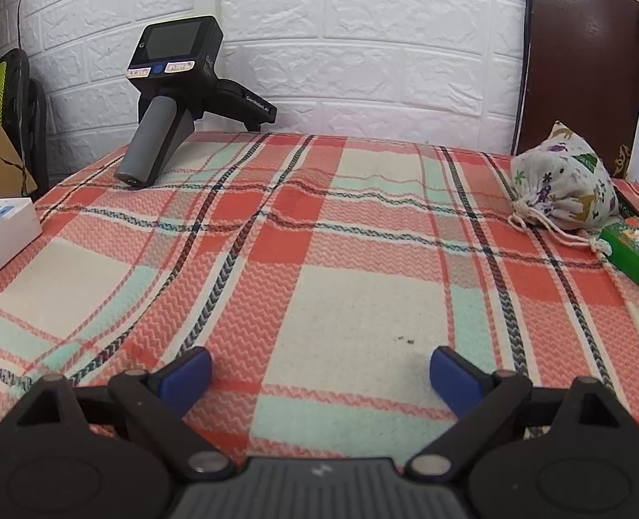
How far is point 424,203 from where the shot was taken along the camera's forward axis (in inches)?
10.82

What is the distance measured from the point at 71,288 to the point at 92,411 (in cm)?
15.1

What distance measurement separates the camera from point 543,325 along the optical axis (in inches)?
6.63

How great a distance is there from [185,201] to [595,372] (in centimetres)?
28.7

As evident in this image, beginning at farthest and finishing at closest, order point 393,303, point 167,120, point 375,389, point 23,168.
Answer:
point 23,168, point 167,120, point 393,303, point 375,389

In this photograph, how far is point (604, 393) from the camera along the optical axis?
0.239ft

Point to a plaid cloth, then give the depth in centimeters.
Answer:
[279,243], 22.2 centimeters

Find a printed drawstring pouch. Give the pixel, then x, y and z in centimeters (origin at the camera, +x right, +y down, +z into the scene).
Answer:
(564,187), at (17.1, -5.1, 22.1)

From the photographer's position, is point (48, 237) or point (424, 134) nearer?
point (48, 237)

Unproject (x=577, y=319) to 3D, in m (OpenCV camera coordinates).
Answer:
(0.141, 0.032, 0.170)

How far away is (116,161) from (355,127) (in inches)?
11.17

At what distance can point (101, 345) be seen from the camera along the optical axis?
0.513 feet

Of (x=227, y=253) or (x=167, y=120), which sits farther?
(x=167, y=120)

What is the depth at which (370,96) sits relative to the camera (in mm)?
421

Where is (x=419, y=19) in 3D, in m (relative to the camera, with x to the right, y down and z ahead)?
(0.114, -0.274, 0.359)

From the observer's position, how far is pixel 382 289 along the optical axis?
0.190m

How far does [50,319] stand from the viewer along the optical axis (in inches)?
6.66

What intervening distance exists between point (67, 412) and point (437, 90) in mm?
455

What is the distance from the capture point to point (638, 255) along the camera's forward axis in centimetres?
18.7
